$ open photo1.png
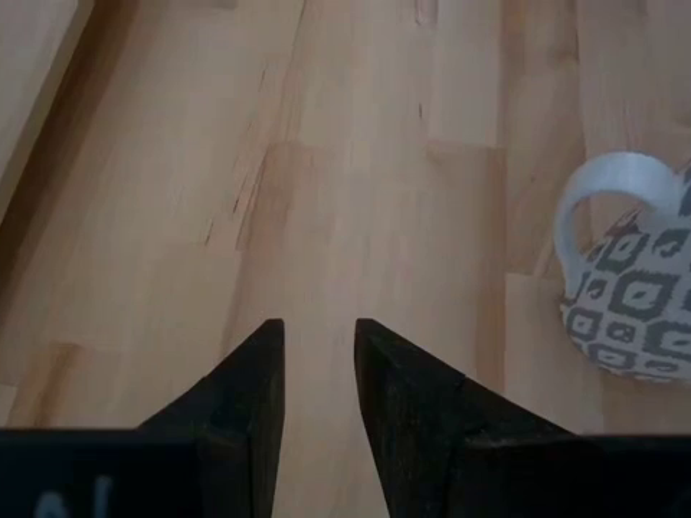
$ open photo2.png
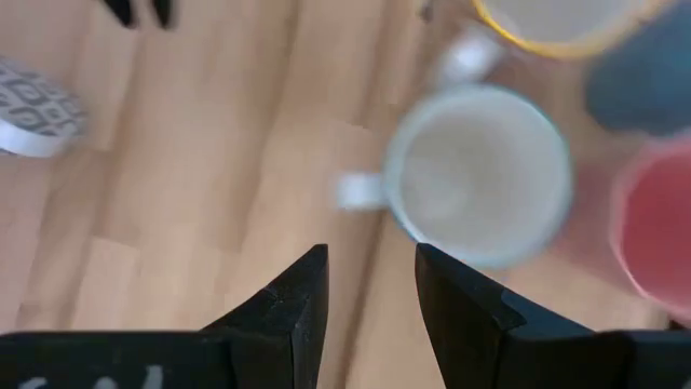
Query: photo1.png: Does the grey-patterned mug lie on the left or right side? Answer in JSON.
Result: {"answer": "right"}
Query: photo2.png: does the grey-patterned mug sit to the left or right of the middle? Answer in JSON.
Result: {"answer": "left"}
